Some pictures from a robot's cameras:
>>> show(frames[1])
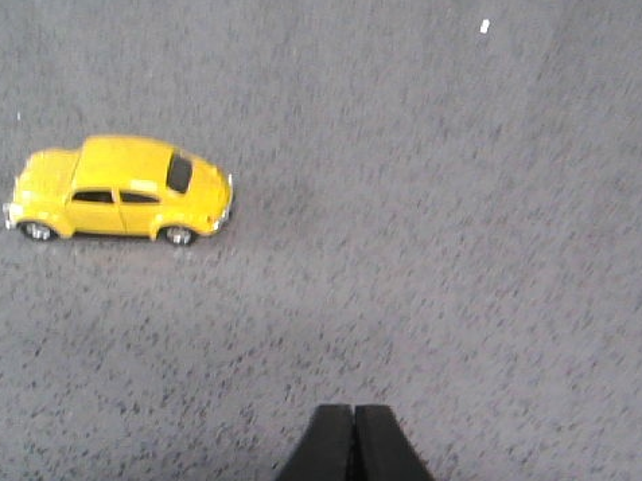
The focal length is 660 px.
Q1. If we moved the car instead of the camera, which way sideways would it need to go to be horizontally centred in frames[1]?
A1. right

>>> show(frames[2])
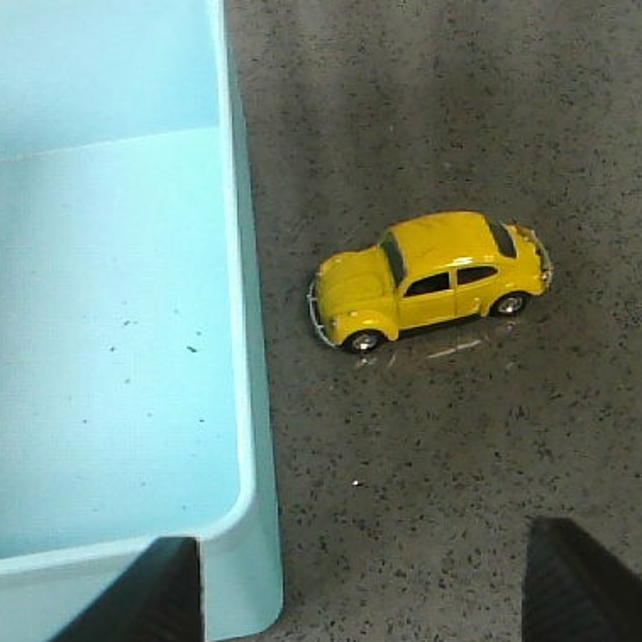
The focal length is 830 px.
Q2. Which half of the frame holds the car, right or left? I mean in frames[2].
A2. right

